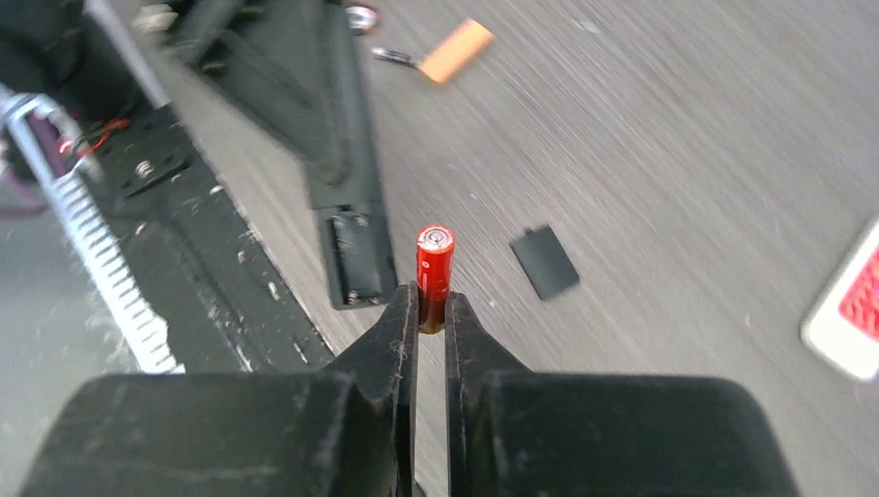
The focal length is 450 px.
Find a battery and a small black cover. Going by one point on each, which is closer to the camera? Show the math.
Battery: at (434, 254), depth: about 12.0 cm
Small black cover: at (538, 251), depth: about 37.5 cm
Compare the depths: 12.0 < 37.5
Answer: battery
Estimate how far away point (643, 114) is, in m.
0.413
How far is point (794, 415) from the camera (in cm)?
34.8
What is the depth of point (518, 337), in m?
0.362
